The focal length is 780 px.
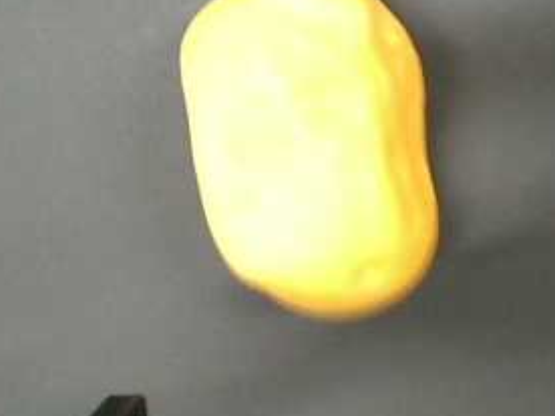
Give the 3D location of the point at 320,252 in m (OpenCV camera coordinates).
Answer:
(0.011, 0.011, 0.191)

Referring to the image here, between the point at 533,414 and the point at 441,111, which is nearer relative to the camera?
the point at 441,111

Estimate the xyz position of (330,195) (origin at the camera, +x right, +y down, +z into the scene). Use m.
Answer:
(0.013, -0.003, 0.187)

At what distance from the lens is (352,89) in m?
0.182

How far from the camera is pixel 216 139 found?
193 millimetres

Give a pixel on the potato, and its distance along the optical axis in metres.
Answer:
(312, 143), 0.185 metres

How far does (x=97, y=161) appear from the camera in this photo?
0.814 feet

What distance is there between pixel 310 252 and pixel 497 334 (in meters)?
0.085

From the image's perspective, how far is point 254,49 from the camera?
0.184 meters

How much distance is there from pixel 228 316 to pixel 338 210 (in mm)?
82

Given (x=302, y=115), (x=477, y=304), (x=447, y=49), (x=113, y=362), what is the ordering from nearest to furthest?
(x=302, y=115), (x=447, y=49), (x=477, y=304), (x=113, y=362)

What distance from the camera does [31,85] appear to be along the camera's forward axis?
24.5 centimetres

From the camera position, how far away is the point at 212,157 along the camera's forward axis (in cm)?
19.5

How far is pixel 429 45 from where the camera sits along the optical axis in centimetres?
22.0

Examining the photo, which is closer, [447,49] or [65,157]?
[447,49]

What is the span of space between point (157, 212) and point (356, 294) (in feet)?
0.256

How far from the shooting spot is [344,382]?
0.842ft
